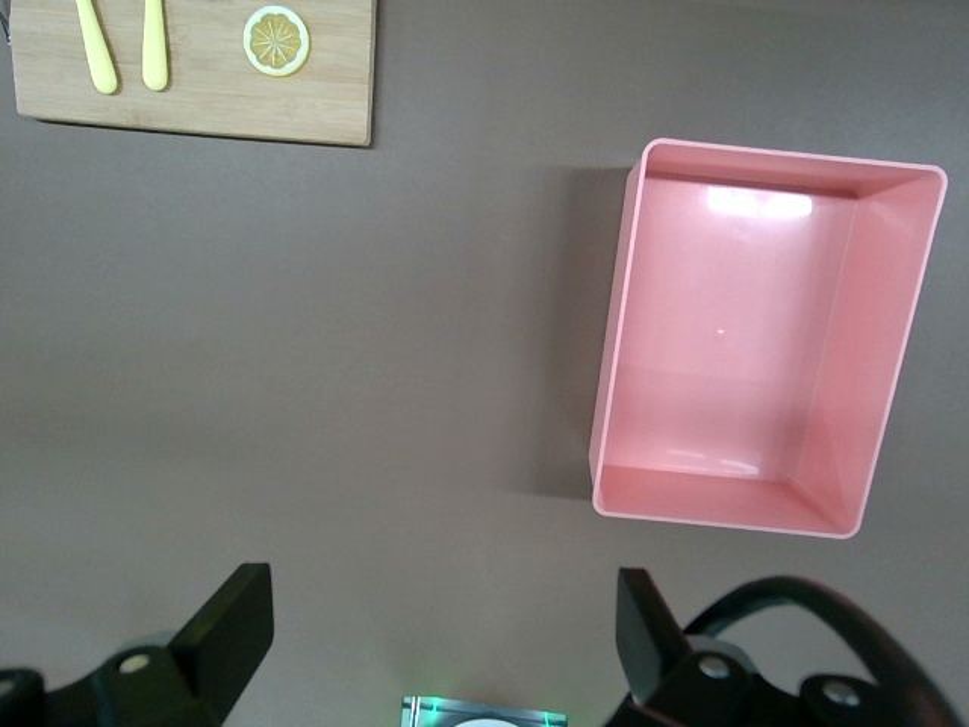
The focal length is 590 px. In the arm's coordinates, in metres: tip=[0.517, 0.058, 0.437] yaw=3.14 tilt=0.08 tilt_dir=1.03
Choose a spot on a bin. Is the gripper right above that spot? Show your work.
Bin: at (615, 332)
Going straight down, the gripper lands at: (491, 344)
Gap right in the image ≈ 0.110 m
Gap up in the image ≈ 0.022 m
Image right, in the arm's axes = (cos(yaw), sin(yaw)) = (cos(3.14), sin(3.14)) = (-1.000, 0.002)
Image up, in the arm's axes = (-sin(yaw), cos(yaw)) = (-0.002, -1.000)
Move = gap right × image right + gap up × image up = 0.110 × (-1.000, 0.002) + 0.022 × (-0.002, -1.000) = (-0.110, -0.022) m
New position = tip + move = (0.517, 0.058) + (-0.110, -0.022) = (0.407, 0.036) m
Distance to move = √((-0.110)² + (-0.022)²) = 0.112 m
Lined up (within 0.02 m)? 0.112 ≥ 0.02, so no
